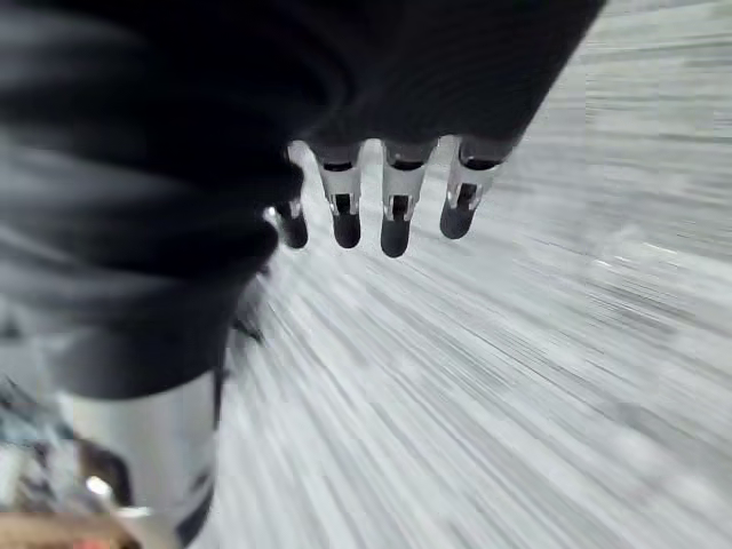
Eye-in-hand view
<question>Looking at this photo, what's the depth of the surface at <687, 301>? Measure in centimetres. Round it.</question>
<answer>53 cm</answer>
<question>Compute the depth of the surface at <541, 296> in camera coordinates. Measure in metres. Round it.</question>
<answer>0.70 m</answer>
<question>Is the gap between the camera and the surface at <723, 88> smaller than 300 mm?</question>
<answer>no</answer>
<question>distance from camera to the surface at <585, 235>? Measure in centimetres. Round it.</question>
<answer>66 cm</answer>
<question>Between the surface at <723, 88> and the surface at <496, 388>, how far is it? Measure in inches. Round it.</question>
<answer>24 in</answer>
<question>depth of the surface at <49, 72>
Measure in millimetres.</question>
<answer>39 mm</answer>
